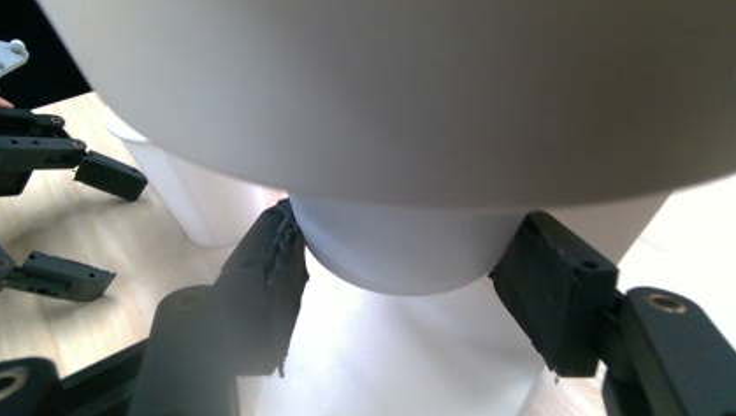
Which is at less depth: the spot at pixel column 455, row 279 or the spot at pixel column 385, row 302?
spot at pixel column 455, row 279
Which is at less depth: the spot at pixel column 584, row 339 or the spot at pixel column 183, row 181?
spot at pixel column 584, row 339
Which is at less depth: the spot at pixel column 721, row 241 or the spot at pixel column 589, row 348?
spot at pixel column 589, row 348
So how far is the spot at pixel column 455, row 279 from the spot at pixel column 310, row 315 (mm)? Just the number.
136
